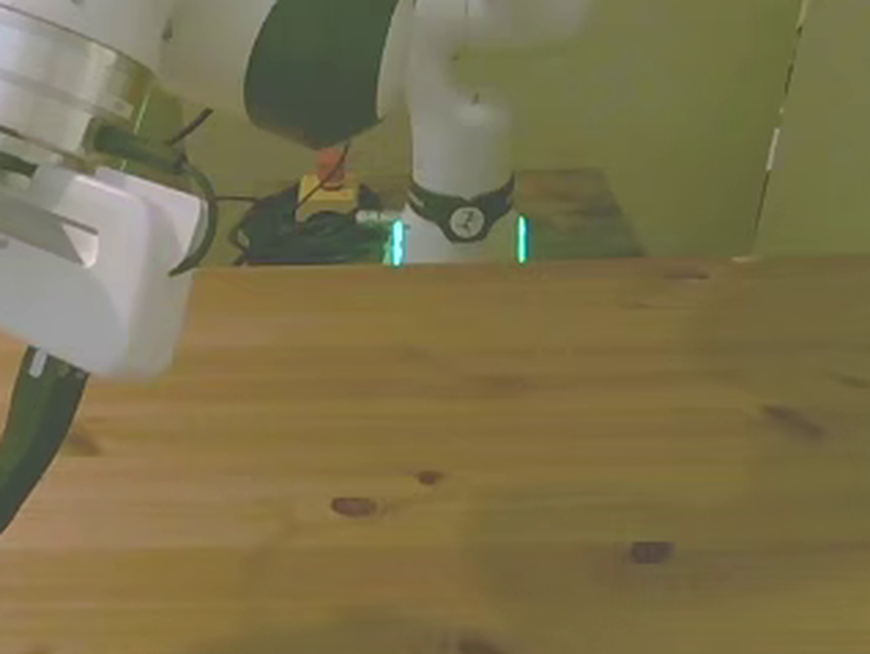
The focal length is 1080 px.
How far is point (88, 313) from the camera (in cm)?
42.3
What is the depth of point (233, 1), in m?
0.492
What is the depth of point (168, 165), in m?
0.428
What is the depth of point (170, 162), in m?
0.427
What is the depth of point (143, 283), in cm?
41.4
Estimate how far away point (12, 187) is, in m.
0.448
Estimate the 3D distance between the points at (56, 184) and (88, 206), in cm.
2.0
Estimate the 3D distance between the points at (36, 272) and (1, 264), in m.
0.020
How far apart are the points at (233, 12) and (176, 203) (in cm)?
11.8
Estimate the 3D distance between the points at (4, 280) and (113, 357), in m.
0.065
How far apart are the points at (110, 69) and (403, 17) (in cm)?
15.1
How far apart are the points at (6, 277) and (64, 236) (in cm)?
3.1
